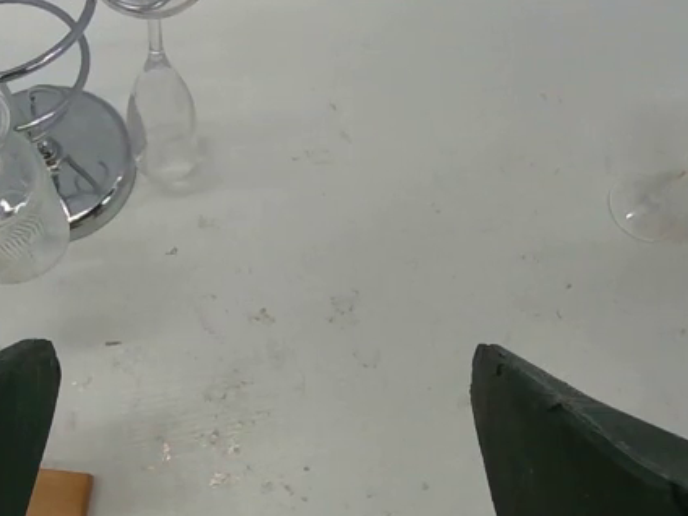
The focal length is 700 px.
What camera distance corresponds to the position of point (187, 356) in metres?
0.563

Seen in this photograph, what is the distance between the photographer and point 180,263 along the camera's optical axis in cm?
59.0

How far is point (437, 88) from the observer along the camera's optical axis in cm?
69.4

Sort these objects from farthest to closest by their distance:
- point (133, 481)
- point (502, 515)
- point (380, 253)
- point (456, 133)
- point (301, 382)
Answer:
point (456, 133) → point (380, 253) → point (301, 382) → point (133, 481) → point (502, 515)

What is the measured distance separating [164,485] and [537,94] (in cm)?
50.2

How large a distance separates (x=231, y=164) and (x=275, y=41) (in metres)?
0.142

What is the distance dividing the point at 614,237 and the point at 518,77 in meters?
0.184

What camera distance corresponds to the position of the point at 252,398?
0.559 meters

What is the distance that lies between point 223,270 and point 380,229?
144 mm

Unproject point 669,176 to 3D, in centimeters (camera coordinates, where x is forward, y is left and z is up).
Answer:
(69.6, -30.8, 7.8)

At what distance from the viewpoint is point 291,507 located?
53.4 cm

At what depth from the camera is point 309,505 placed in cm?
53.6

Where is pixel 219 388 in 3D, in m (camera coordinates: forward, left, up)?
(0.558, 0.101, -0.105)

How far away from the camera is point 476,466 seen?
568mm

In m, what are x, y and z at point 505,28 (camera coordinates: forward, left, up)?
(0.733, -0.162, 0.233)

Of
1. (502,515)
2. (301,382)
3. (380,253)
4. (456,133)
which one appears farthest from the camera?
(456,133)

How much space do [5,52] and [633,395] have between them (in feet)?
2.101

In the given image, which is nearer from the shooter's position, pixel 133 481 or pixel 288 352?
pixel 133 481

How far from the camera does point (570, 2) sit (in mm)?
758

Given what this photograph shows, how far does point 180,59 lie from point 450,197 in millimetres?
285

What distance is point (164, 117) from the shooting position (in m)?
0.530

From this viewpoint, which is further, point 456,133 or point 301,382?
point 456,133
